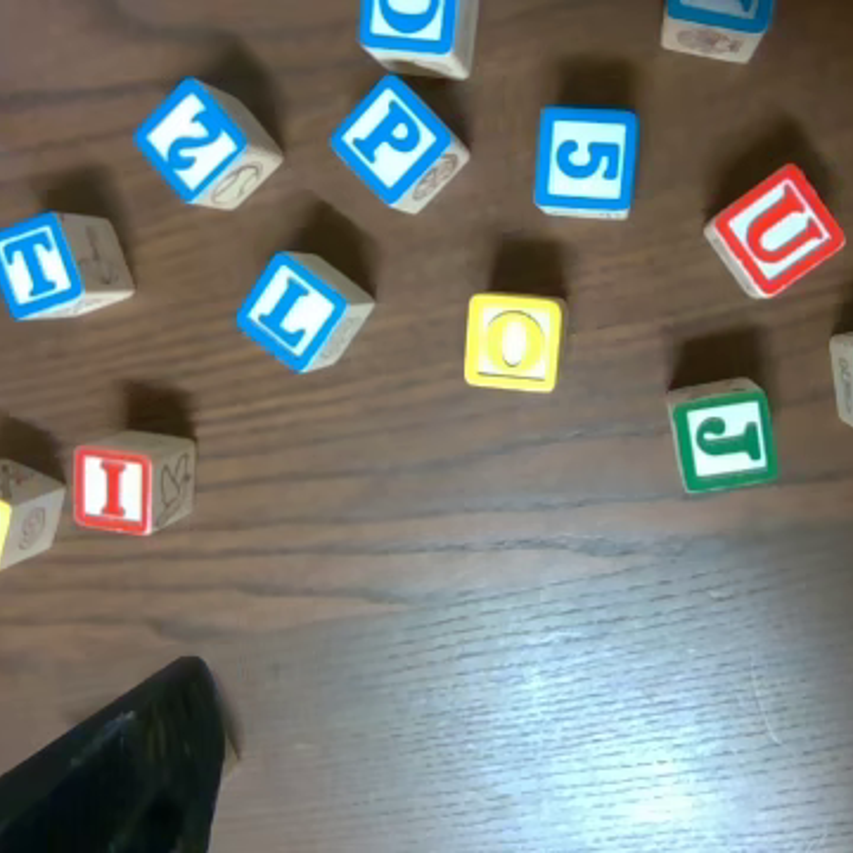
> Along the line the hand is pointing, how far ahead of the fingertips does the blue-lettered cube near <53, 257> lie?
Approx. 19.0 cm.
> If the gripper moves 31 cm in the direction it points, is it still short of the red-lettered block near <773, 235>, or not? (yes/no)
No.
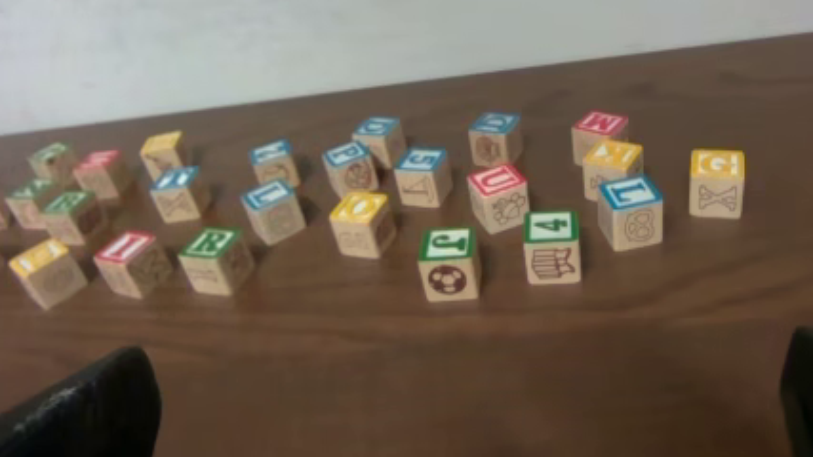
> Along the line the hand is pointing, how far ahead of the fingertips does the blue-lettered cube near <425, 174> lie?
Approx. 30.8 cm.
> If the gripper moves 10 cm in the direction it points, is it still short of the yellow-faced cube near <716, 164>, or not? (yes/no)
Yes.
